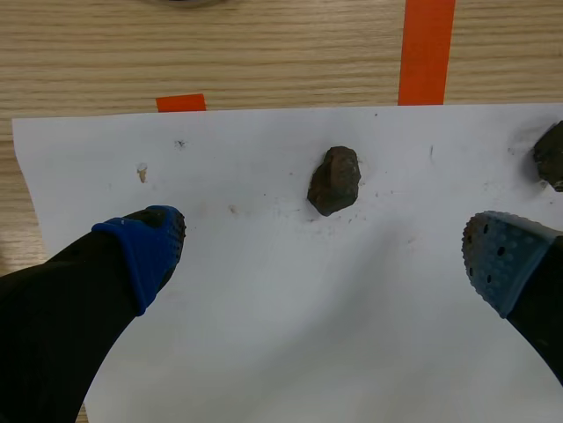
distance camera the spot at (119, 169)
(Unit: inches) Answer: 5.9 in
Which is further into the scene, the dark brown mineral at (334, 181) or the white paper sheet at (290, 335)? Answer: the white paper sheet
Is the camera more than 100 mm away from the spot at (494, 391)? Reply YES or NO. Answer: YES
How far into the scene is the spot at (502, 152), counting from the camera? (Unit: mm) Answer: 158 mm
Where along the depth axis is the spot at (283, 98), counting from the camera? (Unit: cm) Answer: 14.5 cm
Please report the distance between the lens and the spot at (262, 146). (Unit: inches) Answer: 6.0 in
